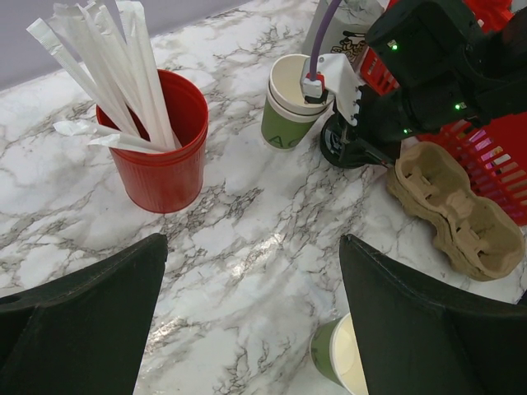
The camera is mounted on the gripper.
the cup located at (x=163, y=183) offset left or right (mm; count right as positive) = -105
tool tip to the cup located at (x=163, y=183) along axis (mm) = 159
